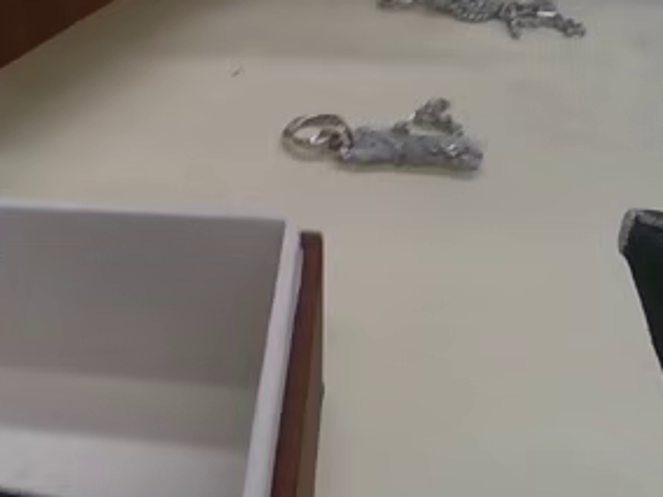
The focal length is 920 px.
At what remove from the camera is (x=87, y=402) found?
0.204m

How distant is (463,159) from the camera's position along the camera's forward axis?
0.922ft

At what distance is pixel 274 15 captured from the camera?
1.152 ft

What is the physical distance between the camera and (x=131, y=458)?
0.655ft

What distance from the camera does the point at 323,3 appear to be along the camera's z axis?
35.7cm

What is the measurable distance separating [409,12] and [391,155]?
9.3cm

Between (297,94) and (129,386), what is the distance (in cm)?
14.1

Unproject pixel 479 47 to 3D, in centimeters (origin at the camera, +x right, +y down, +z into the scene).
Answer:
(5.3, -7.2, 33.3)

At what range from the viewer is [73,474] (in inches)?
7.73

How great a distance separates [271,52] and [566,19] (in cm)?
10.9

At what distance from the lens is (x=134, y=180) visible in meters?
0.281

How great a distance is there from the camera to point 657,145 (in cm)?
29.0

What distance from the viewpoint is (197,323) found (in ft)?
0.631

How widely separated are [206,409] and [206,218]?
0.050 meters

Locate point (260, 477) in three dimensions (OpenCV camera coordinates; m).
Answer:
(-0.011, 0.034, 0.141)

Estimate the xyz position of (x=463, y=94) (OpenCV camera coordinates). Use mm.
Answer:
(44, -52, 312)
